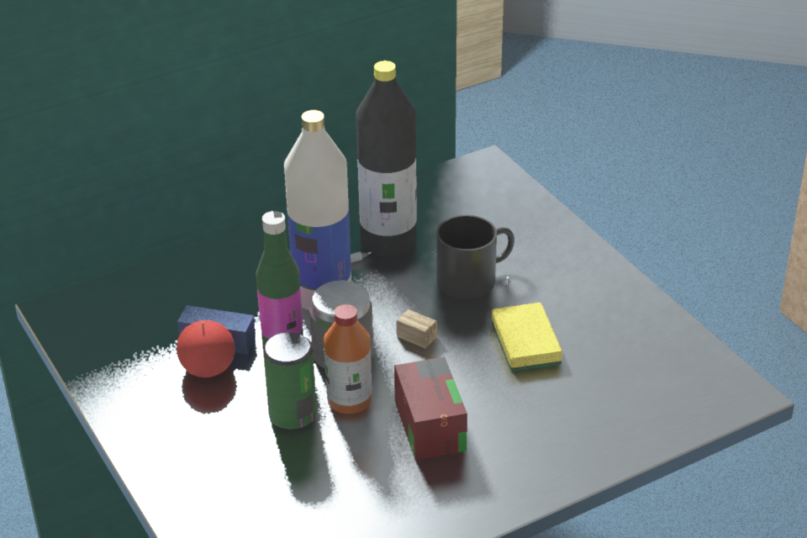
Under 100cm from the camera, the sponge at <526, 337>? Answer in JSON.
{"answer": false}
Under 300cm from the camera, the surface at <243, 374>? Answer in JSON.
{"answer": true}
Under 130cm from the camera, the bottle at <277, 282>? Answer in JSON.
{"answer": false}
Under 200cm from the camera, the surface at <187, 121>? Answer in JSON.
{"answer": false}
